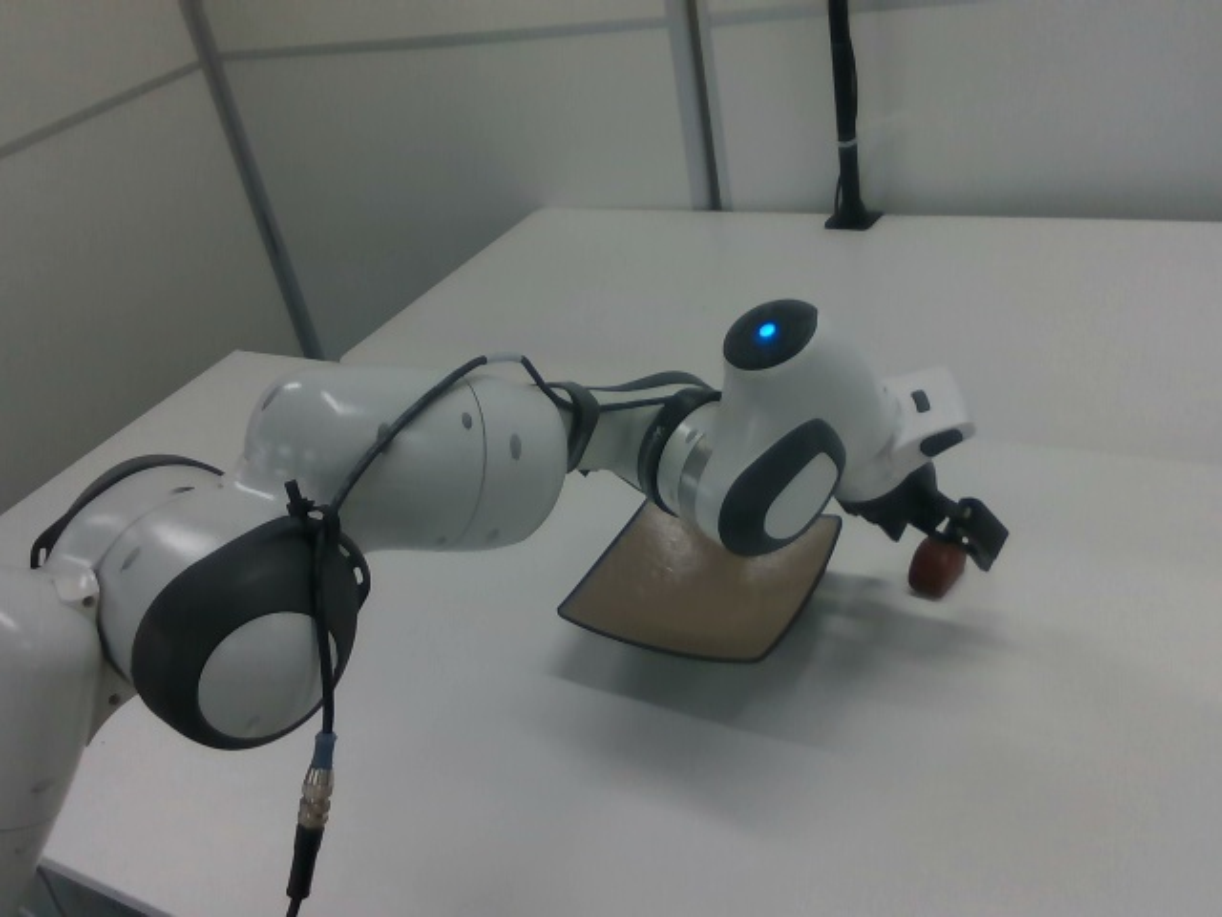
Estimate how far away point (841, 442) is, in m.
0.835
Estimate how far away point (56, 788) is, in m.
0.575
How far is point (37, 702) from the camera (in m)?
0.548
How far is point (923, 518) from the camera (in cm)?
96.3
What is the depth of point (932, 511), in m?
0.943
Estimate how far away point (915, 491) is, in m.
0.920
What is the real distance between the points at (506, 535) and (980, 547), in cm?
45.3
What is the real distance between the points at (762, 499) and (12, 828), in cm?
48.4
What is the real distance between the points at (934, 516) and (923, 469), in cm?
5.0
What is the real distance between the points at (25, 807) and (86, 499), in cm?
16.9
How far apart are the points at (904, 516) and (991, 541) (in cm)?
8.4
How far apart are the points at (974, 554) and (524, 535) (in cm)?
45.7
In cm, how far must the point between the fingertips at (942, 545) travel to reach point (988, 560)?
5.9
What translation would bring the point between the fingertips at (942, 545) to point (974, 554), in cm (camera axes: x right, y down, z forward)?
0.8, 0.3, -6.8
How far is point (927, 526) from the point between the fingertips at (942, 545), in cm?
8.7
